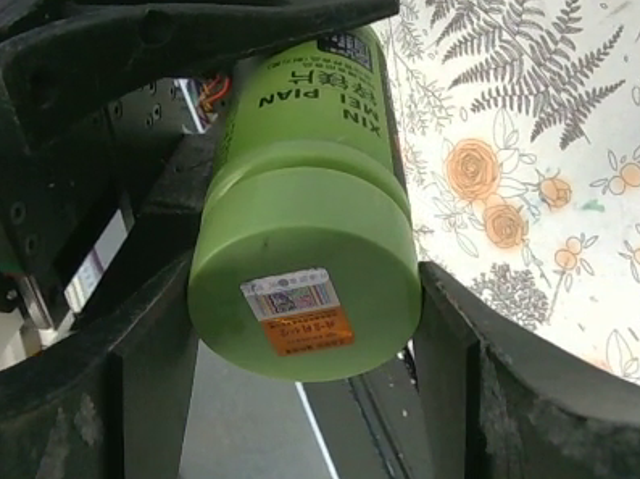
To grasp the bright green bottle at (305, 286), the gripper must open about 4.6 cm.
